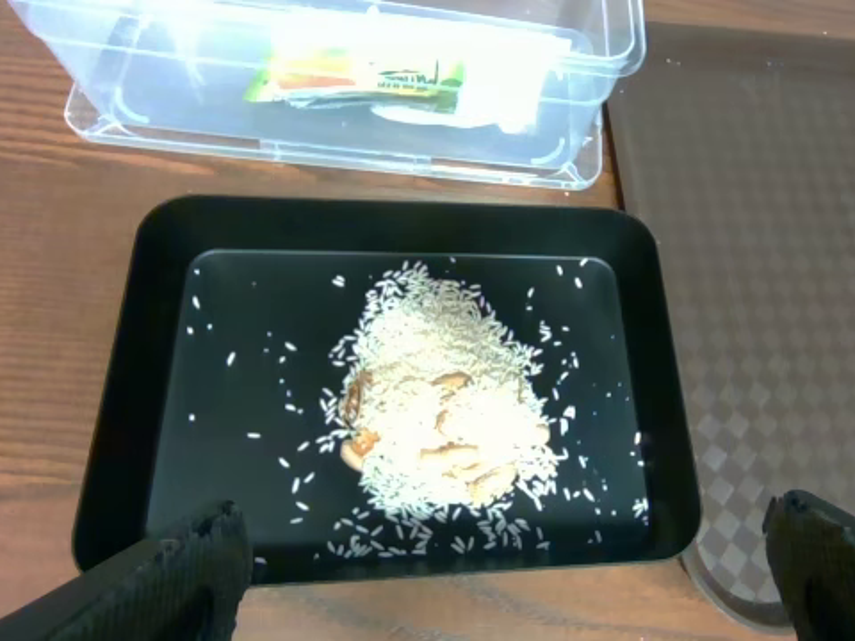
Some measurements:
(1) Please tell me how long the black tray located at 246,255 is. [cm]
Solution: 27.1 cm
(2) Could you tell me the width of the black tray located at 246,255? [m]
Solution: 0.188 m
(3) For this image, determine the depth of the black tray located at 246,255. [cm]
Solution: 32.7 cm
